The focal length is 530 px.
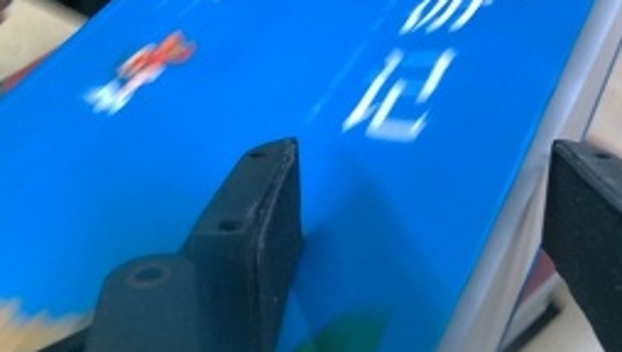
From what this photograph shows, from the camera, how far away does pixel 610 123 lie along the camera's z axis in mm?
219

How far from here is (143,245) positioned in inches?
4.22

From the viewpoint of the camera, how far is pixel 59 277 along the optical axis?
0.362 feet

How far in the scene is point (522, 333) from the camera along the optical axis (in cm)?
18.6

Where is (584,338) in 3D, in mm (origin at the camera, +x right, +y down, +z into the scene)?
(95, 57, 178)

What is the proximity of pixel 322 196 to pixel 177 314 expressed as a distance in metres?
0.044

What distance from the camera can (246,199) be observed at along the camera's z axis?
76mm

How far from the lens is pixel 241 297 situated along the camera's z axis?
0.235 feet

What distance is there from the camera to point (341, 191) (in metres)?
0.097

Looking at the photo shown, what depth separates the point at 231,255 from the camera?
0.229ft

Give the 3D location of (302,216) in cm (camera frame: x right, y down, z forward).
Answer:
(-0.1, 0.7, 9.7)

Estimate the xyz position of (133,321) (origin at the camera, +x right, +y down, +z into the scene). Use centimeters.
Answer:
(-1.8, 1.5, 5.8)

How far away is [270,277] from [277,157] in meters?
0.020

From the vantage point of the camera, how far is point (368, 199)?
0.310ft
